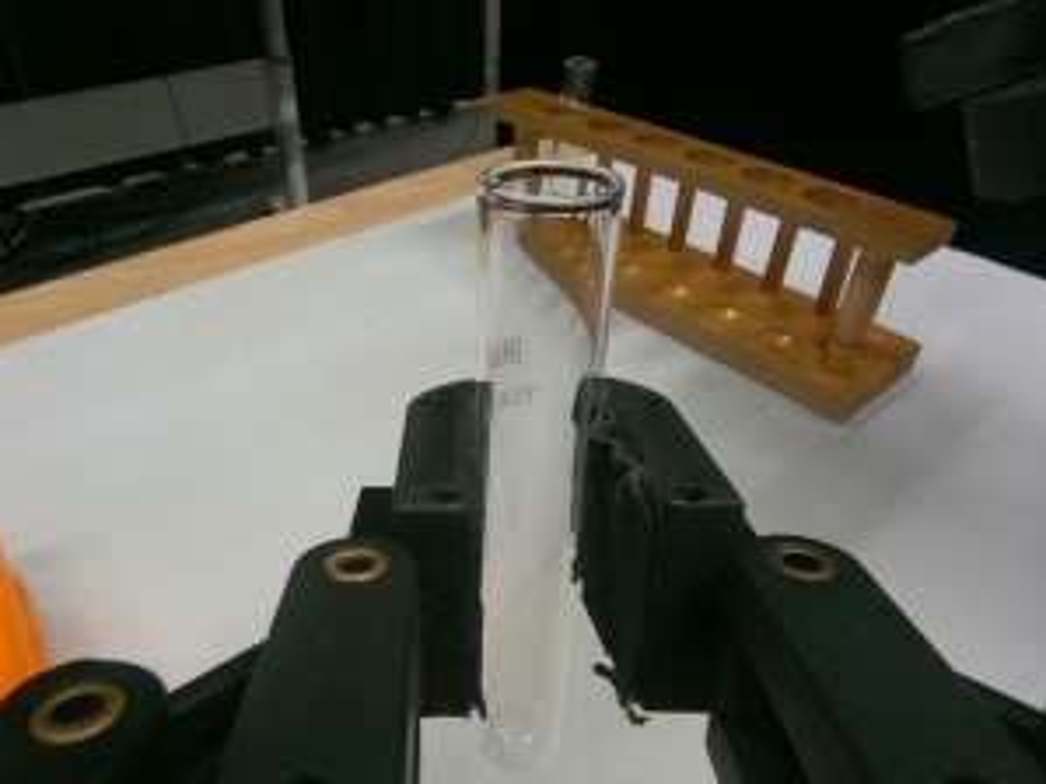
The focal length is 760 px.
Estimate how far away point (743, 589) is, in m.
0.07
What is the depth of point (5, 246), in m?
1.78
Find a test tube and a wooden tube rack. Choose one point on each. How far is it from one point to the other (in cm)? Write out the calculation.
Test tube: at (547, 201), depth: about 7.3 cm
Wooden tube rack: at (802, 341), depth: about 35.8 cm
Difference in the image plane: about 15.5 cm
Depth difference = 35.8 - 7.3 = 28.5 cm
Total distance = sqrt(difference in the image plane^2 + depth difference^2) = sqrt(15.5^2 + 28.5^2) = 32.4 cm
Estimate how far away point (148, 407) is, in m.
0.34
